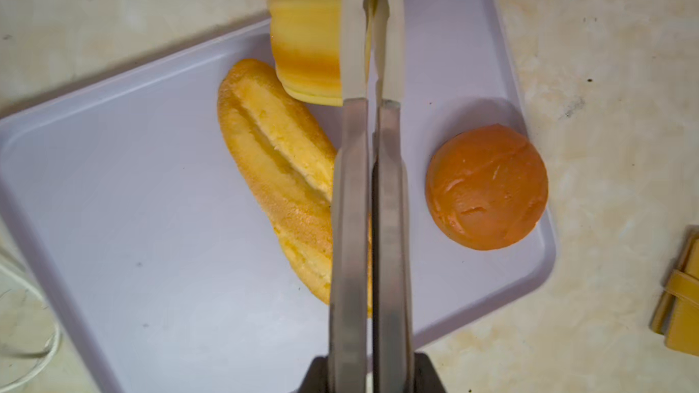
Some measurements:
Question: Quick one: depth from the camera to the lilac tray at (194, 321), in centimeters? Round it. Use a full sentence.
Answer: Seen from the camera, the lilac tray at (194, 321) lies at a depth of 27 cm.

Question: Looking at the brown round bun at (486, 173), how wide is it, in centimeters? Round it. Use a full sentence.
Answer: The brown round bun at (486, 173) has a width of 9 cm.

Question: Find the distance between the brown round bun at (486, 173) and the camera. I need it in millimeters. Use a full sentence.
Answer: The brown round bun at (486, 173) appears at a camera distance of 240 mm.

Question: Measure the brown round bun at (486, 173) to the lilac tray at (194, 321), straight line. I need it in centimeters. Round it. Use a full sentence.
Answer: The segment joining the brown round bun at (486, 173) and the lilac tray at (194, 321) has a length of 25 cm.

